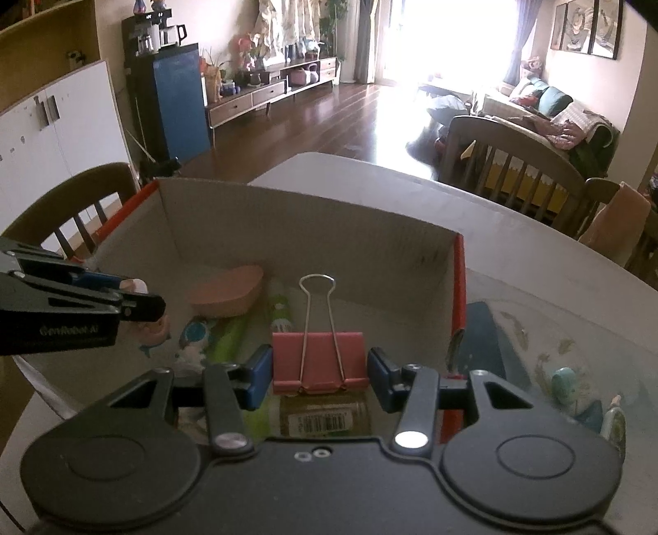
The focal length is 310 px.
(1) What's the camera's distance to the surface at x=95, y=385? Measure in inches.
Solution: 8.6 inches.
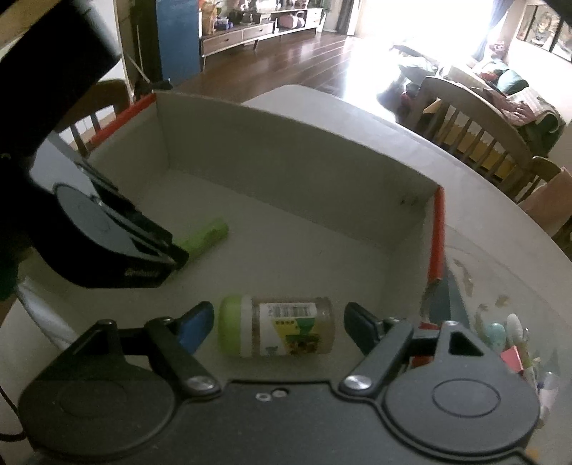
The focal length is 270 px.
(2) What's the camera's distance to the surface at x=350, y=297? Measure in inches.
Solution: 9.3 inches.
